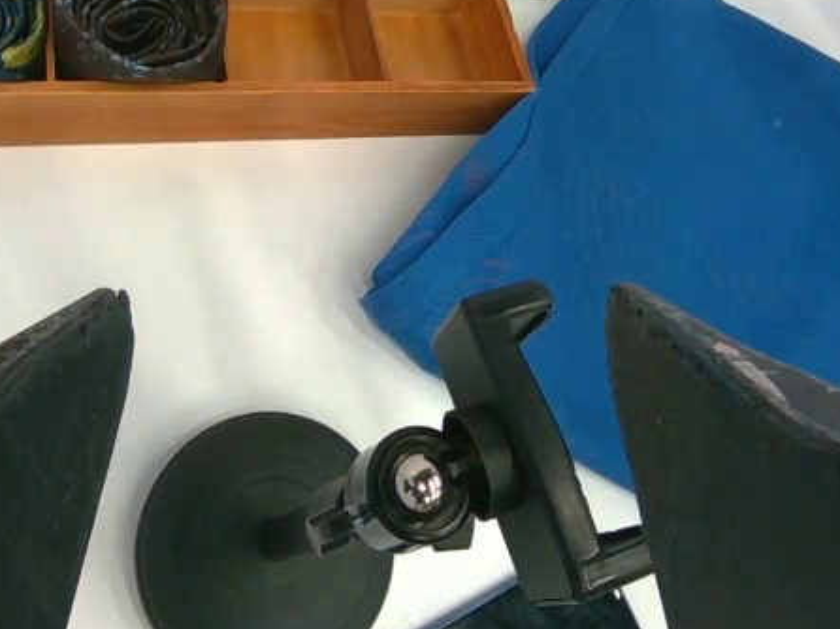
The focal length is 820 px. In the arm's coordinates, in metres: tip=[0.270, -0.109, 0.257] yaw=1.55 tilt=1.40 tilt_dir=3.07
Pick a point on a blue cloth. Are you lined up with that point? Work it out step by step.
Blue cloth: at (705, 168)
Where the gripper would land if lowered straight down: (216, 501)
Gap right in the image ≈ 0.271 m
Gap up in the image ≈ 0.197 m
Image right, in the arm's axes = (cos(yaw), sin(yaw)) = (cos(1.55), sin(1.55)) = (0.021, 1.000)
Image up, in the arm's axes = (-sin(yaw), cos(yaw)) = (-1.000, 0.021)
Move = gap right · image right + gap up · image up = 0.271 · (0.021, 1.000) + 0.197 · (-1.000, 0.021) = (-0.191, 0.275) m
New position = tip + move = (0.270, -0.109) + (-0.191, 0.275) = (0.079, 0.166) m
Length of the move = √((-0.191)² + 0.275²) = 0.335 m
Lined up (within 0.02 m)? 0.335 ≥ 0.02, so no
